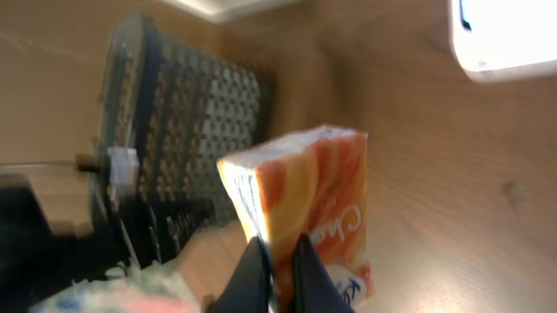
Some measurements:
| Euclidean the surface at (218, 183)–the surface at (52, 133) | 529 millimetres |
| the surface at (434, 141) camera depth | 343 millimetres |
| camera range to the surface at (397, 245) | 369 millimetres |
| line length the surface at (397, 245) to the surface at (207, 197) | 340 millimetres |
